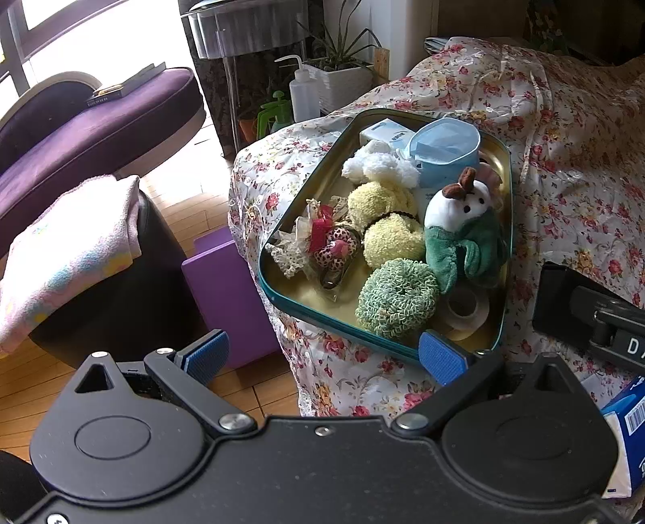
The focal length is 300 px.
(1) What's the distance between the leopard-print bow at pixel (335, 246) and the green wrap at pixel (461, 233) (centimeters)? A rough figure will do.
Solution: Best guess: 10 cm.
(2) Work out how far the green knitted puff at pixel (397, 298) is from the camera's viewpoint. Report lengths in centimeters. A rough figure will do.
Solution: The camera is 19 cm from the green knitted puff at pixel (397, 298).
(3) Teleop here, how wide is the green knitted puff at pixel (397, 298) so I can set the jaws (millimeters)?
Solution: 53 mm, roughly.
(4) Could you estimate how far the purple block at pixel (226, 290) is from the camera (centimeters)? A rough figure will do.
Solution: I'd estimate 51 cm.
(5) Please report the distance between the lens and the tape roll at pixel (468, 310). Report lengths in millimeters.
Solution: That's 216 mm.
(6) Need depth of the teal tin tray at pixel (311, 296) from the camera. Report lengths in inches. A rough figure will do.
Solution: Approximately 10 in.
